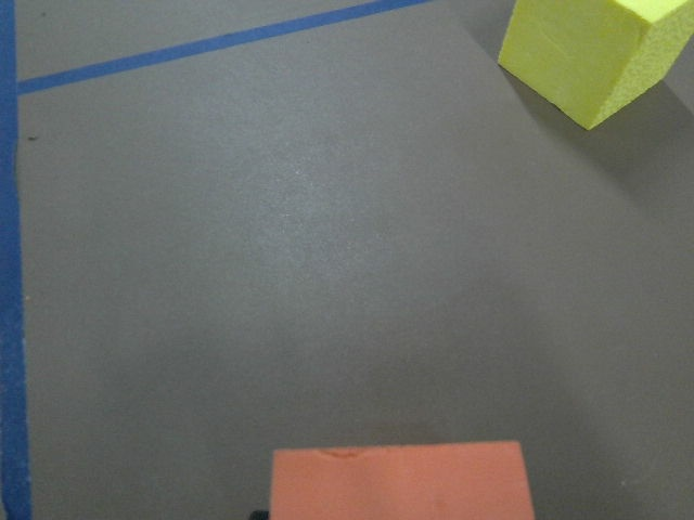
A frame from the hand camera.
How far away from the viewer does pixel column 17, row 429 sit in inches?
7.1 inches
Would you say pixel column 619, row 128 sits under 20 inches away from the camera?
Yes
From the camera's point of view, is pixel column 157, row 249 or pixel column 344, row 93 farther away?
Pixel column 344, row 93
How far would I have to move to get from pixel column 344, row 93 to pixel column 619, row 128 in a straight line in inches?
5.4 inches
